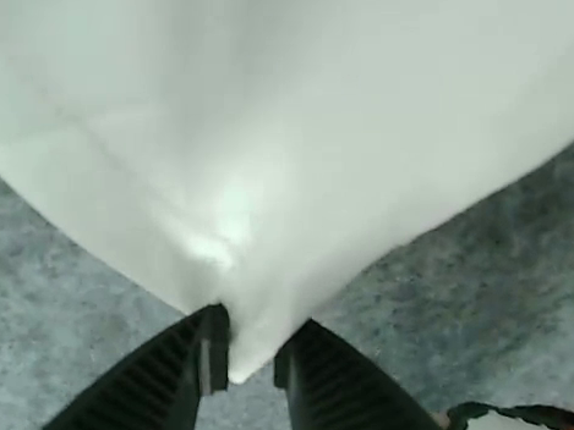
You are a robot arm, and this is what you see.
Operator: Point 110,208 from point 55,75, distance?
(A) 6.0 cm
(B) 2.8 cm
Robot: (B)
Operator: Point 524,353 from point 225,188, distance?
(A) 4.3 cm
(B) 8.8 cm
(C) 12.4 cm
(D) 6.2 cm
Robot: (C)
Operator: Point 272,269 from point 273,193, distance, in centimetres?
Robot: 1.8 cm
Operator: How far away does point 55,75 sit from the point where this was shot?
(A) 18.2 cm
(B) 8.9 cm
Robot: (B)
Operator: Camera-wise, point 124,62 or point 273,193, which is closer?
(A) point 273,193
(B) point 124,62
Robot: (B)
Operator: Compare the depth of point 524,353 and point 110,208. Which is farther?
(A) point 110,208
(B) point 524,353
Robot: (B)
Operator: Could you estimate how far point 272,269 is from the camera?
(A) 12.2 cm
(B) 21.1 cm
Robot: (A)
